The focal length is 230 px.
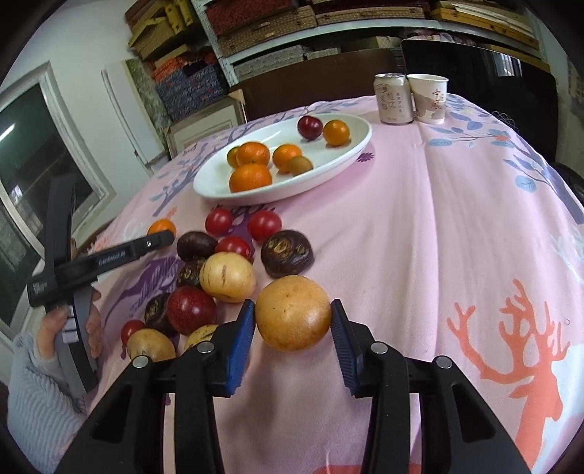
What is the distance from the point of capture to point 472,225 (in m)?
0.139

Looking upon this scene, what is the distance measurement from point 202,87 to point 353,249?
1509mm

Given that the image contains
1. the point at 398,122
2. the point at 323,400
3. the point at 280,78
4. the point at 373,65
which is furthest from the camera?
the point at 280,78

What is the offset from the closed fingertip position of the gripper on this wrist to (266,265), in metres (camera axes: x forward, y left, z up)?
(0.039, 0.021, 0.024)

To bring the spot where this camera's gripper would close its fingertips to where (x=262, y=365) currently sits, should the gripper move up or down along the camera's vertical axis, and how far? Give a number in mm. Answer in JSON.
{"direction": "down", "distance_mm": 38}

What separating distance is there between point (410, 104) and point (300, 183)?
0.918 ft

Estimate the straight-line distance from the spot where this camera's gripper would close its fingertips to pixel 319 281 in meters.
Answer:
0.038

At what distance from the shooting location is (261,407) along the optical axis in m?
0.109

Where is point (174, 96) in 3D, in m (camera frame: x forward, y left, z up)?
(1.135, 0.825, 1.061)

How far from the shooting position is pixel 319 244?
0.186m

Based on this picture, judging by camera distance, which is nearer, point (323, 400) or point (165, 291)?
point (323, 400)

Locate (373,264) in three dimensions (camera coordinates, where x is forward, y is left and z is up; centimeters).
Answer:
(15.4, -5.7, -1.1)

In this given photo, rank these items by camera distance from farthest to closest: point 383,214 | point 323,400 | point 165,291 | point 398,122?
1. point 398,122
2. point 165,291
3. point 383,214
4. point 323,400

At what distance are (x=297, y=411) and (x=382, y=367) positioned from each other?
6.8 cm

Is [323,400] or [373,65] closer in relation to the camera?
[323,400]

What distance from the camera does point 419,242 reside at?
5.91 inches

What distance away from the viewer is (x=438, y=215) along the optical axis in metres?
0.160

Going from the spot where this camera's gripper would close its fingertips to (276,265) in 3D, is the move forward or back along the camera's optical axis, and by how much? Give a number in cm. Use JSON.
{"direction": "forward", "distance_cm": 3.3}

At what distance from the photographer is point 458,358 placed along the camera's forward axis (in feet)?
0.293

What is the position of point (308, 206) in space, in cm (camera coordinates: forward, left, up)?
(22.4, -1.5, 4.3)

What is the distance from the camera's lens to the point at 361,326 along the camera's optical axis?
9.0cm

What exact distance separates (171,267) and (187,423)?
222mm

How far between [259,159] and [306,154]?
0.225 ft

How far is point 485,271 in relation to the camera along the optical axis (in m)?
0.113

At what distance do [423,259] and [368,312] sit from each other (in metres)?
0.056

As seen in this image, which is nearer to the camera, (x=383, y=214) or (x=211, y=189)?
(x=383, y=214)

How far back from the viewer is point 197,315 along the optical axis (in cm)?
14.0
